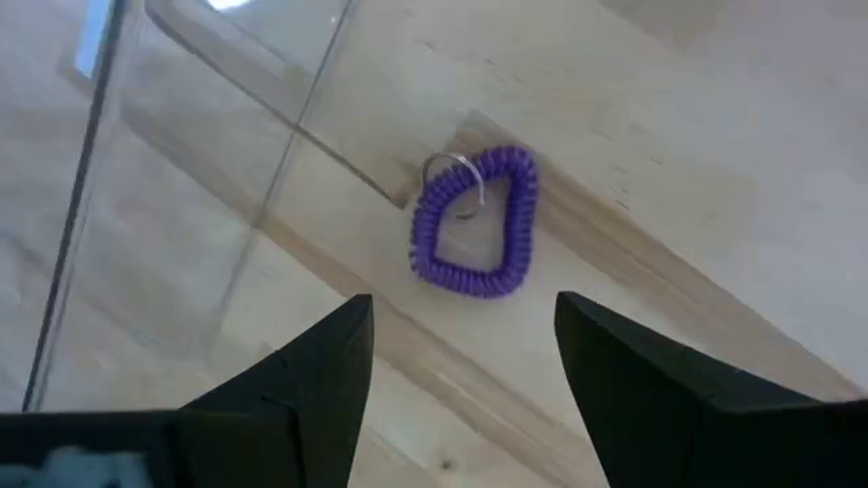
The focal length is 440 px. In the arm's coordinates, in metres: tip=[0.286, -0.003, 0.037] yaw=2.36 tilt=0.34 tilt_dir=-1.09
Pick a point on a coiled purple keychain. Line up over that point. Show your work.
Coiled purple keychain: pixel (505, 161)
Where the gripper would land: (503, 269)
Gap right in the image ≈ -0.001 m
Gap up in the image ≈ 0.035 m
Image right, in the arm's axes = (cos(yaw), sin(yaw)) = (cos(2.36), sin(2.36)) = (-0.710, 0.704)
Image up, in the arm's axes = (-sin(yaw), cos(yaw)) = (-0.704, -0.710)
Move = gap right × image right + gap up × image up = -0.001 × (-0.710, 0.704) + 0.035 × (-0.704, -0.710) = (-0.024, -0.026) m
Goal = tip + move = (0.286, -0.003) + (-0.024, -0.026) = (0.262, -0.029) m
Length of the move = √((-0.024)² + (-0.026)²) = 0.035 m
Already lined up (within 0.02 m)? 0.035 ≥ 0.02, so no
